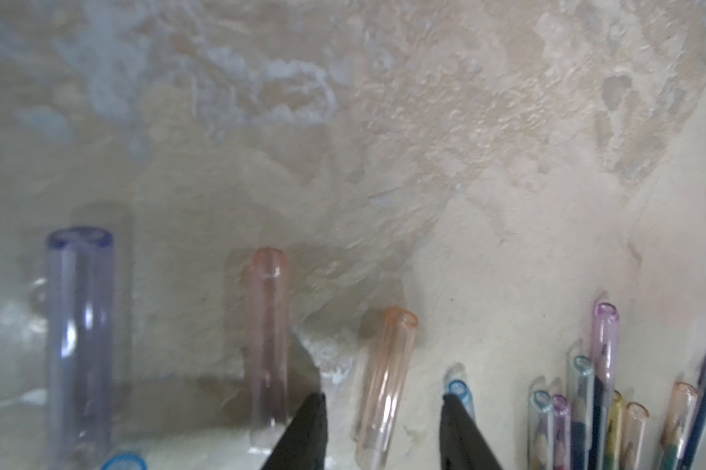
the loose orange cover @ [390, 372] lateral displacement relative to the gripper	right 1 millimeter
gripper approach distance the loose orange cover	12 millimeters
